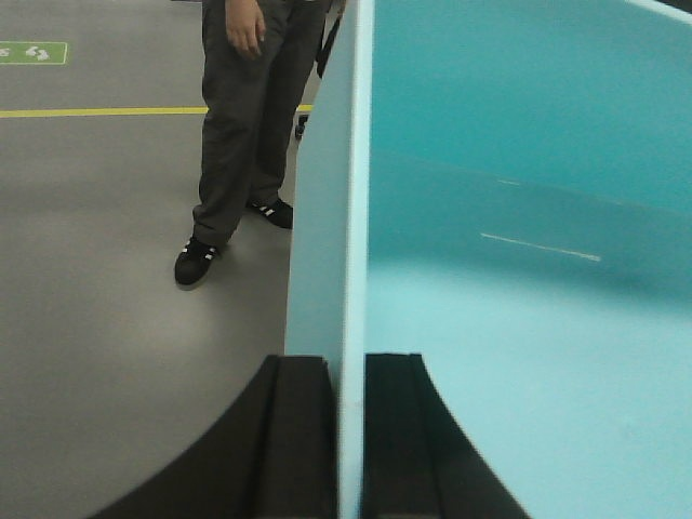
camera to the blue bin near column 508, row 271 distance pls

248 mm.

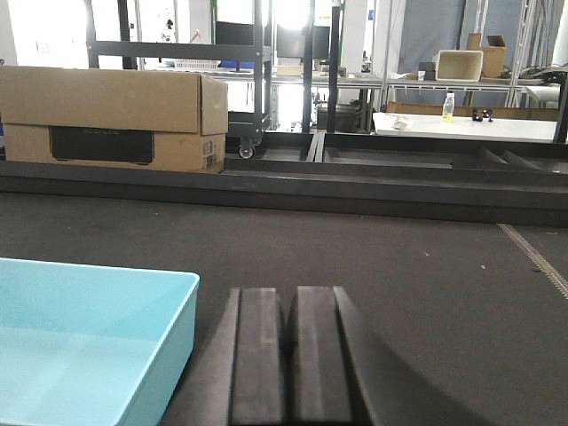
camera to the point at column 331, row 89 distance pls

1939 mm.

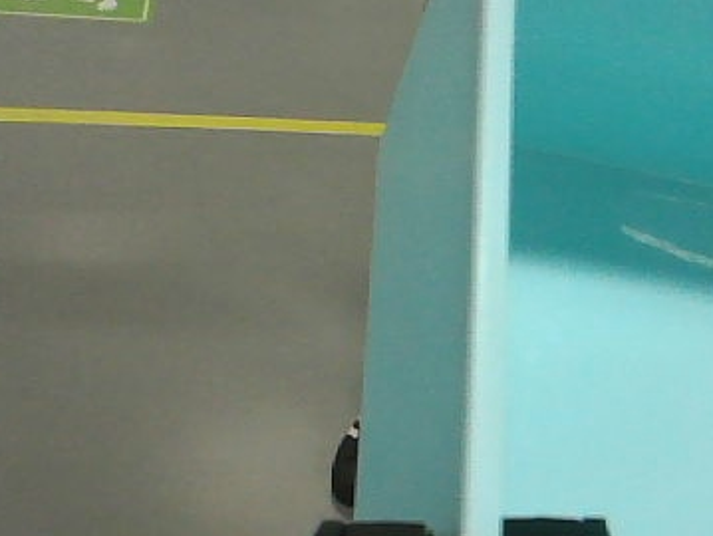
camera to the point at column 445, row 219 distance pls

144 mm.

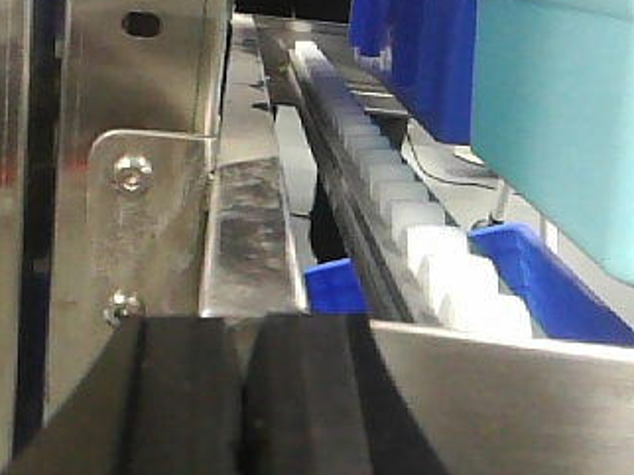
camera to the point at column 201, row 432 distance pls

92 mm.

